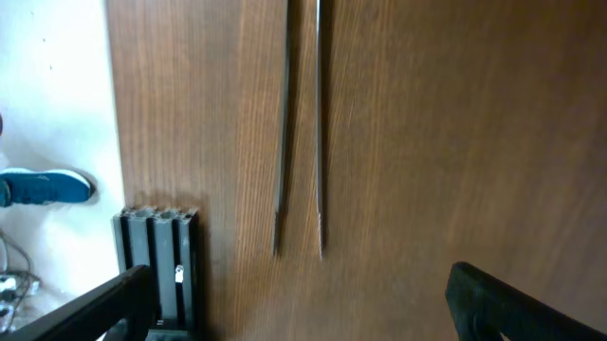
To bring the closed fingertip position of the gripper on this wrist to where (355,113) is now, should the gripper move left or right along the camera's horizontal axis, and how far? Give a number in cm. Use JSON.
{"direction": "right", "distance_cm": 4.0}

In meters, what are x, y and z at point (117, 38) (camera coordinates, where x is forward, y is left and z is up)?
(0.216, 0.133, 0.095)

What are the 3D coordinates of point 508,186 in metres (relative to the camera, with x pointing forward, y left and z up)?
(0.260, -0.173, -0.013)

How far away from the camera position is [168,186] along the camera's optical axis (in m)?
0.251

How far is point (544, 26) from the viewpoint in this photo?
22.2 cm

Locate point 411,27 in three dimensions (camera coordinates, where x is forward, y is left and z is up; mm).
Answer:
(220, -76, 103)

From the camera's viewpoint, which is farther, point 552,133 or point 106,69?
point 552,133

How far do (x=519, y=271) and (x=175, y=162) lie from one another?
32.4 cm

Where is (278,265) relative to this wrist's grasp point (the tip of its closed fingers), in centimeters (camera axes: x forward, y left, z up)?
(18.1, 2.3, -5.1)

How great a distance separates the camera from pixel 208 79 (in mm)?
227

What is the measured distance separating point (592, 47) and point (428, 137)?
13.5 centimetres

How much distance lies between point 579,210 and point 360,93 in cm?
22.5

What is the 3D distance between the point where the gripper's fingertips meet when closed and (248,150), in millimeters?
163

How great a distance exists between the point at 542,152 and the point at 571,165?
31 millimetres

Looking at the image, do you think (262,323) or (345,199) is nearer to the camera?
(345,199)

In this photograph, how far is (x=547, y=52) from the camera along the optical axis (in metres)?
0.228

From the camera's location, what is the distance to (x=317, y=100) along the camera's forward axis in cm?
23.2

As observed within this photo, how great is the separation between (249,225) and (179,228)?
0.184 feet

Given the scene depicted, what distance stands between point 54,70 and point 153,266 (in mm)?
166

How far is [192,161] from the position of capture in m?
0.245

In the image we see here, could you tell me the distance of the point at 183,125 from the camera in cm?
23.6

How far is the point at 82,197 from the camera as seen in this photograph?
0.248 metres

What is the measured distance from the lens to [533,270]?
28.7cm

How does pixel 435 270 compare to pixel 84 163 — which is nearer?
pixel 84 163

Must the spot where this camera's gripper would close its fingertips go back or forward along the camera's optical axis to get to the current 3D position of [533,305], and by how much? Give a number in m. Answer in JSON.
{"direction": "back", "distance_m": 0.030}

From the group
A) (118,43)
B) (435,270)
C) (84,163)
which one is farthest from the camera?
(435,270)

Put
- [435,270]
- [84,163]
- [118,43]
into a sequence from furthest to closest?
[435,270] → [84,163] → [118,43]
